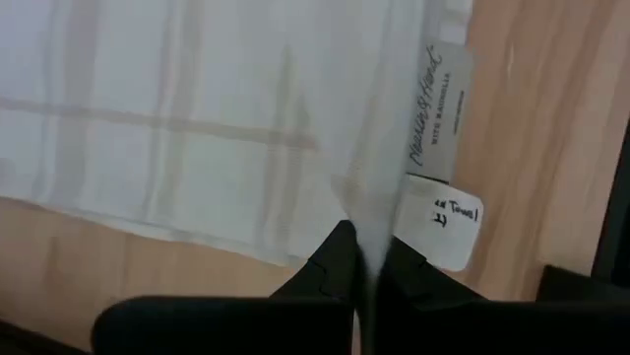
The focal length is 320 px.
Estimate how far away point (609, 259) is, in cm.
13.4
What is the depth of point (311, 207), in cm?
15.8
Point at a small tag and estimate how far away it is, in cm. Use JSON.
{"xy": [447, 59], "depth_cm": 14.8}
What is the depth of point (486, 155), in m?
0.144
